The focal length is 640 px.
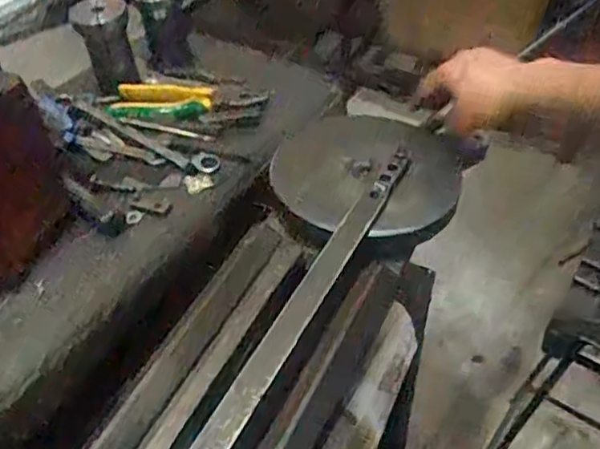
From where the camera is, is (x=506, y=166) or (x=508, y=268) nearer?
(x=506, y=166)

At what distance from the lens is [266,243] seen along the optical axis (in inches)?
24.07

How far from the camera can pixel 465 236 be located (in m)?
1.62

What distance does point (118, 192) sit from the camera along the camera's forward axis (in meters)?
0.68

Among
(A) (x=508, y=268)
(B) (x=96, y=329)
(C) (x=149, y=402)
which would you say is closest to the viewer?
(C) (x=149, y=402)

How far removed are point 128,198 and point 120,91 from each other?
179mm

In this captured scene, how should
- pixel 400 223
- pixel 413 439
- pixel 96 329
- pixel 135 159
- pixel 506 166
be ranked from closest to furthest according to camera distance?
1. pixel 96 329
2. pixel 400 223
3. pixel 135 159
4. pixel 413 439
5. pixel 506 166

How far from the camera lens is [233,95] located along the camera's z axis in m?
0.78

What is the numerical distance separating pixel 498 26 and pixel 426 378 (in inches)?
35.89

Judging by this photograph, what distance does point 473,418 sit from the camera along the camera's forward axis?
49.68 inches

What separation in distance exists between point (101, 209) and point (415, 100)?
35.8 centimetres

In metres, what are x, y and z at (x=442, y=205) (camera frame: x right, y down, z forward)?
(0.148, -0.020, 0.663)

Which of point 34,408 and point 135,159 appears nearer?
point 34,408

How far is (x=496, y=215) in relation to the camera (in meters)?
1.57

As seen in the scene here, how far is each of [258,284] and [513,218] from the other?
1.15m

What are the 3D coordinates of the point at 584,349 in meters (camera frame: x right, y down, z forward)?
(0.331, 0.146, 0.743)

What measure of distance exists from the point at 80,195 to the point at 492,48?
0.43m

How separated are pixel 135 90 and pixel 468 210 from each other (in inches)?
39.04

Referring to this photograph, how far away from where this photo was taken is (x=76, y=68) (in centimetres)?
79.5

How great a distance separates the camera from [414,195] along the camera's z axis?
2.103 ft

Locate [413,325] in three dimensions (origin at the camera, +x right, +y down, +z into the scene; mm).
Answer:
(124, 110, 696)

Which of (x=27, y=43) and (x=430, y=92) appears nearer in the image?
(x=430, y=92)

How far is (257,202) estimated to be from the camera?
662mm
